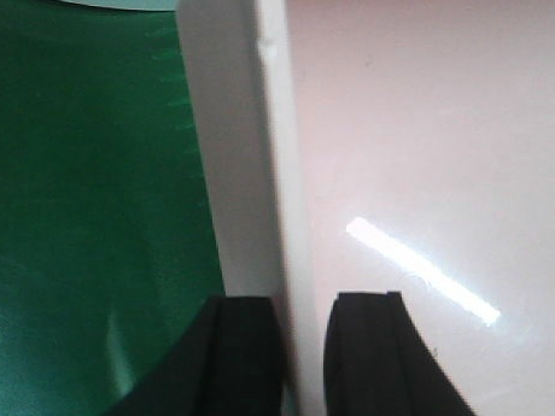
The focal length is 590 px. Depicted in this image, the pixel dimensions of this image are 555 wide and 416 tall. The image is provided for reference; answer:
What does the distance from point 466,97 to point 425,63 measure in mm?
21

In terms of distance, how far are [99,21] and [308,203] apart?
10.79 inches

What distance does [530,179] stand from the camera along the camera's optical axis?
22.9 cm

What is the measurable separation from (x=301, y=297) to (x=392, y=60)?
128mm

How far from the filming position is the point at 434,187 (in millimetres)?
214

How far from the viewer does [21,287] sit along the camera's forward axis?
1.115 ft

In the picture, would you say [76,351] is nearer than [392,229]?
No

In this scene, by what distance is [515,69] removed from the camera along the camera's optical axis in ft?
0.729

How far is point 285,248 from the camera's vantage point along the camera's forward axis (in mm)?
102

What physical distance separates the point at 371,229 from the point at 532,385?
0.091m

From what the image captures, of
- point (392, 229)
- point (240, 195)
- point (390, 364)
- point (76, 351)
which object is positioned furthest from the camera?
point (76, 351)

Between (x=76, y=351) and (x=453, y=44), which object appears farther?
(x=76, y=351)

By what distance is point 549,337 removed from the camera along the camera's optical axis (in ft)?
0.759

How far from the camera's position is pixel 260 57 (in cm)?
10.0

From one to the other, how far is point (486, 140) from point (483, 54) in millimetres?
32

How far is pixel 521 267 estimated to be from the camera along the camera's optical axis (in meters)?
0.229

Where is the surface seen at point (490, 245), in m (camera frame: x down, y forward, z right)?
(0.014, 0.224, 0.081)

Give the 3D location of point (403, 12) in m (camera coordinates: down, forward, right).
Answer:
(-0.070, 0.208, 0.045)

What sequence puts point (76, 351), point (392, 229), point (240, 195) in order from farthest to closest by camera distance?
point (76, 351), point (392, 229), point (240, 195)

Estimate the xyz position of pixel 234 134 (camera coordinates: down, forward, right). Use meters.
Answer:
(-0.017, 0.135, -0.010)

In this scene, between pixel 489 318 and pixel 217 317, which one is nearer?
pixel 217 317

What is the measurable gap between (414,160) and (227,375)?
0.138 meters

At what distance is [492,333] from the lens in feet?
0.735
